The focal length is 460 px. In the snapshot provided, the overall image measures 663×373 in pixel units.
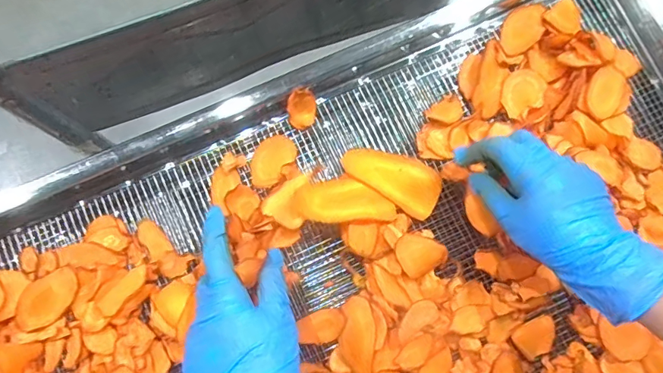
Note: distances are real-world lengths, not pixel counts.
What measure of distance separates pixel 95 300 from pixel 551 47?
0.479m

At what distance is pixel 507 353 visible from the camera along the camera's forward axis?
0.392 metres

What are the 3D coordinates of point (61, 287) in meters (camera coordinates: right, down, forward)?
(-0.238, 0.089, 0.407)

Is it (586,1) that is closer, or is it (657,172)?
(657,172)

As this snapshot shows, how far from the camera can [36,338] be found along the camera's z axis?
1.311 feet

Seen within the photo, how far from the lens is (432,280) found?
1.331ft

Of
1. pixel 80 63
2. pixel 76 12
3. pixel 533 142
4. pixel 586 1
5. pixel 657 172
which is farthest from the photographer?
pixel 76 12

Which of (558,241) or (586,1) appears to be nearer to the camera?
(558,241)

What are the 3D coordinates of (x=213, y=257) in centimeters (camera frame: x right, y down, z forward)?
(-8.7, 5.2, 34.0)

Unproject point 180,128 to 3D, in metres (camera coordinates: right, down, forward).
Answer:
(-0.137, -0.053, 0.417)

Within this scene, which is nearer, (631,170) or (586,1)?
(631,170)

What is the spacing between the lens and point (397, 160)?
1.397 ft

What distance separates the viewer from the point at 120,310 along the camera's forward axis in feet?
1.288

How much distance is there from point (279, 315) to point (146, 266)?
156 millimetres

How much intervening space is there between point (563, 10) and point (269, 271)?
369 millimetres

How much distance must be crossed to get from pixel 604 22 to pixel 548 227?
0.281 meters

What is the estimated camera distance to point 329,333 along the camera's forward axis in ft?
1.347

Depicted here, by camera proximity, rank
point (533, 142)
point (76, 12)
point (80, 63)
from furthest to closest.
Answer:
point (76, 12) → point (80, 63) → point (533, 142)

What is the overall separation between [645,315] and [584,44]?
263 mm

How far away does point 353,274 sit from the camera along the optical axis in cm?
42.2

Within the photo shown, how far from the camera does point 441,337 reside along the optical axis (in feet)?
1.336

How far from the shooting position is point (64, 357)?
410 mm

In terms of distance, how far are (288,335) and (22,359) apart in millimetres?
245
